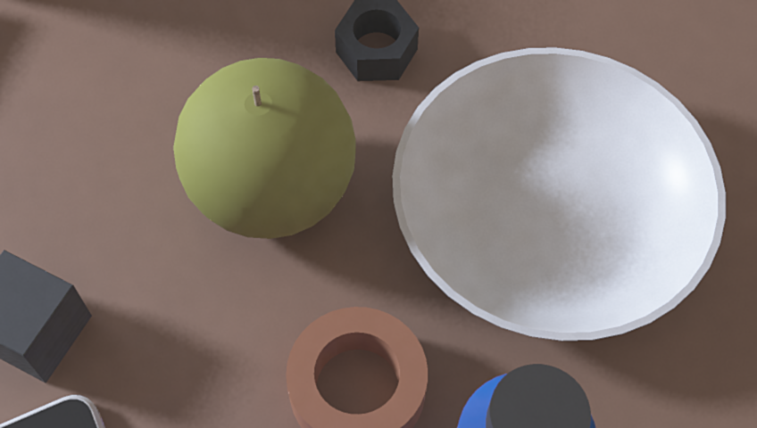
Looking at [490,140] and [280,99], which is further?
[490,140]

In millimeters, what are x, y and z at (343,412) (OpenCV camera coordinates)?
(-13, 73, 406)

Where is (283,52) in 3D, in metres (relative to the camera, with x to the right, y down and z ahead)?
(-0.043, -0.073, 0.502)

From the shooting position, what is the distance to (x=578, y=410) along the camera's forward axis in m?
0.33

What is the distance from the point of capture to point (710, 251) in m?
0.43

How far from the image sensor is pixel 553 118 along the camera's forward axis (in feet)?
1.57

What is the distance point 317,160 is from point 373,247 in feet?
0.19

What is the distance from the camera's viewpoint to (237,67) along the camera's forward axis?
426 millimetres

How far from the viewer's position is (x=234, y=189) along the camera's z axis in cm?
41.1

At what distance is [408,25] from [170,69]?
108mm

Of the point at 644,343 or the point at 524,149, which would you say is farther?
the point at 524,149

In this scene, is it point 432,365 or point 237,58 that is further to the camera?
point 237,58

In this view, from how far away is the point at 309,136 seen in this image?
41.1cm

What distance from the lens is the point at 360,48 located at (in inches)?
18.98

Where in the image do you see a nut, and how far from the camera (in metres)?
(377, 21), 0.500 metres

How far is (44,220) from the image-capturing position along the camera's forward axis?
462mm

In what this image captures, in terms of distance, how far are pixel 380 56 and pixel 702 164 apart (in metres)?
0.14

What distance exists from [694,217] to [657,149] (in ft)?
0.12
